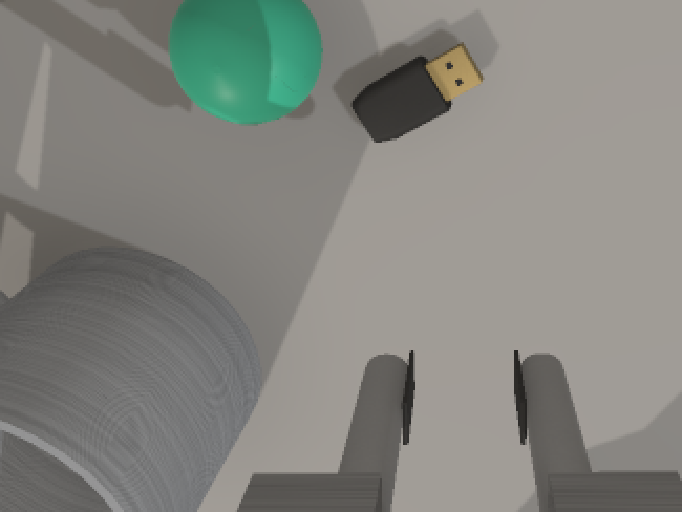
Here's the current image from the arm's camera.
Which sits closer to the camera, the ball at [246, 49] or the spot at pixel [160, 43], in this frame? Should be the ball at [246, 49].
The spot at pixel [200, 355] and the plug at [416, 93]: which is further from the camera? The spot at pixel [200, 355], I'd say.
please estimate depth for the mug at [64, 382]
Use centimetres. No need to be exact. Close to 23 cm.
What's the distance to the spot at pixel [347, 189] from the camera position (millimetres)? Close to 251 mm.
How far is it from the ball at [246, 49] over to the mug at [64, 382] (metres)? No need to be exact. Around 0.10 m.
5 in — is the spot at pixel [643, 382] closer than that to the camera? Nope.
